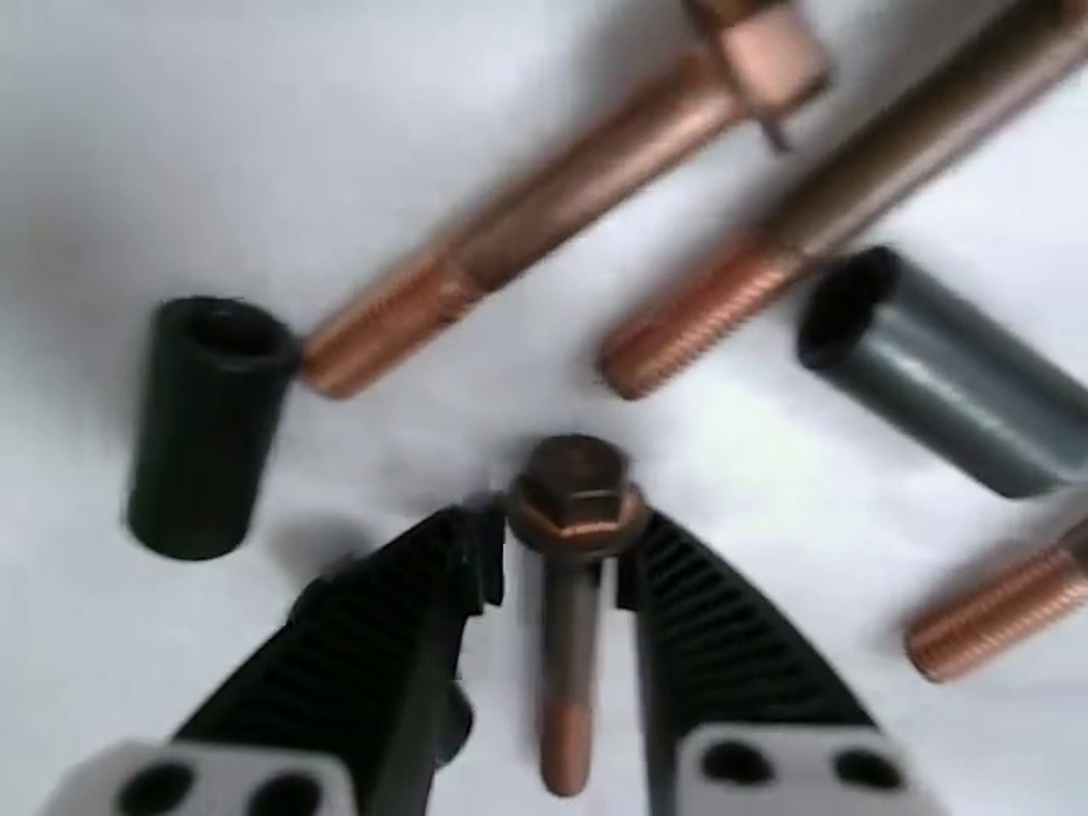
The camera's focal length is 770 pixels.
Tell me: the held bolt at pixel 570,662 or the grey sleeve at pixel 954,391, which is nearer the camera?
The grey sleeve.
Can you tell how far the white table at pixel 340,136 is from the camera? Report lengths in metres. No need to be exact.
0.09 m.
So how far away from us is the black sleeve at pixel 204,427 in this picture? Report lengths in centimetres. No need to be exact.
9 cm.
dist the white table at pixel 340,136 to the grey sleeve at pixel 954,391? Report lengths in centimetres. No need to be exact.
7 cm.
